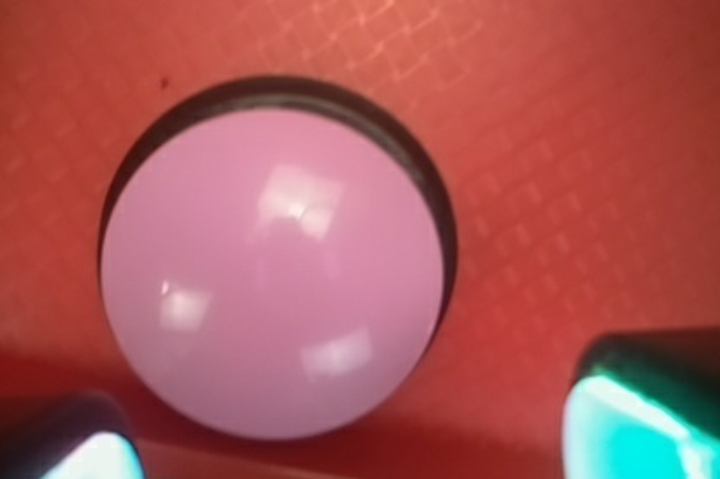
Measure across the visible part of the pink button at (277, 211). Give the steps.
Actual size: about 8.1 cm
Endpoints: (277, 76), (277, 440)
Size in the image = 440 - 76 = 364 px
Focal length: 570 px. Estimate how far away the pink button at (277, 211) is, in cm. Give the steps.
Depth = focal length * actual size / size in the image = 570 * 8.1 / 364 = 12.7 cm
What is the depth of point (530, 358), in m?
0.159
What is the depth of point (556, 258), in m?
0.156
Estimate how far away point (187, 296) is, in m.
0.116
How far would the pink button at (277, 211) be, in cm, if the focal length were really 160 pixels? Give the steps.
Depth = focal length * actual size / size in the image = 160 * 8.1 / 364 = 3.6 cm
